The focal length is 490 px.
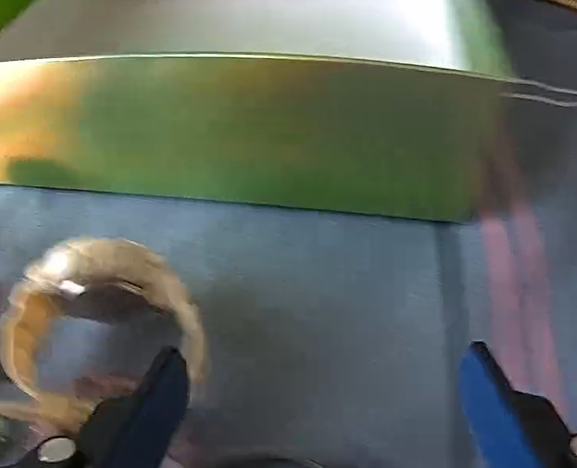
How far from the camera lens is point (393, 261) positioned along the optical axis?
0.615 ft

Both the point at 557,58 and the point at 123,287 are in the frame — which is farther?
the point at 557,58

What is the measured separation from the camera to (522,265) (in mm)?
181

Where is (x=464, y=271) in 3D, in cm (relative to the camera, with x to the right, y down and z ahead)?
(6.9, 1.5, 18.2)

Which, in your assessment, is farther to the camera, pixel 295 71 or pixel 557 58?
pixel 557 58

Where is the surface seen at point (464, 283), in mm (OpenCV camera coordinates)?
(68, 20, 178)

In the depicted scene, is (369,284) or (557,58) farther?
(557,58)

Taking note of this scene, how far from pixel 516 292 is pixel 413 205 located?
0.055 metres

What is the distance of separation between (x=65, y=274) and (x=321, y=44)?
0.214 metres

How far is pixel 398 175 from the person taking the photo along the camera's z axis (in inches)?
7.03

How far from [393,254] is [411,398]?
0.060 m

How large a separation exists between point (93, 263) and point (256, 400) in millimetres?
69

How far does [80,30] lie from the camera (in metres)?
0.317

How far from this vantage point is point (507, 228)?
0.192 m

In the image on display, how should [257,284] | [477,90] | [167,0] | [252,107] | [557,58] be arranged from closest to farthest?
[477,90]
[252,107]
[257,284]
[557,58]
[167,0]

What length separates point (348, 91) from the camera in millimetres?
152

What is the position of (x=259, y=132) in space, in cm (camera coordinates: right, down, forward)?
(-1.0, -3.6, 17.1)

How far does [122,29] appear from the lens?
31.1 cm

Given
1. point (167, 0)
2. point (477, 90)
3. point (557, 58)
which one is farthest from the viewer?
point (167, 0)

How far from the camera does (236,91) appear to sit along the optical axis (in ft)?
0.518

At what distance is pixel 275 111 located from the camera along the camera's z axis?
0.163m

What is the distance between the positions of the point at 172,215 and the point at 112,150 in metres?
0.039
